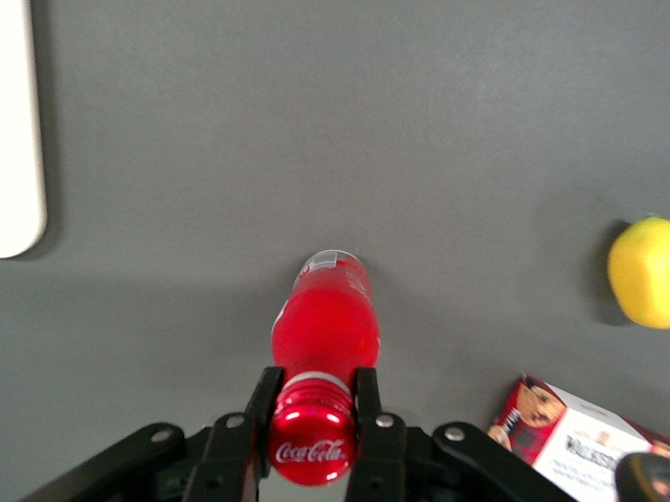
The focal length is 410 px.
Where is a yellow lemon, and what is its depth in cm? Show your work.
Location: (639, 264)
Opposite edges: (639, 221), (639, 323)
Size in the image = 323 - 221 = 102 px
Real size ≈ 7.6 cm
Depth = focal length · real size / size in the image = 410 · 7.6 / 102 = 30.5 cm
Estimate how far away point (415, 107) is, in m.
0.30
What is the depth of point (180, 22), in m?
0.28
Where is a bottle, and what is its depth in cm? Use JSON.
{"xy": [325, 329], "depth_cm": 17.6}
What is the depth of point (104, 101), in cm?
29.1
